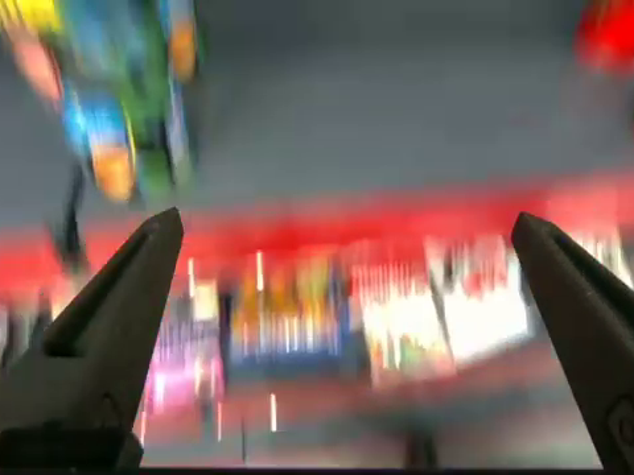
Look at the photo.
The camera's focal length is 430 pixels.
the surface at (68, 408) / the surface at (386, 247) distance: 23cm
lens-to-surface at (68, 408) distance: 7cm
viewer distance to the surface at (542, 269): 11cm
depth to the surface at (326, 366): 61cm
the surface at (365, 334) or the surface at (97, 396) nearer camera: the surface at (97, 396)
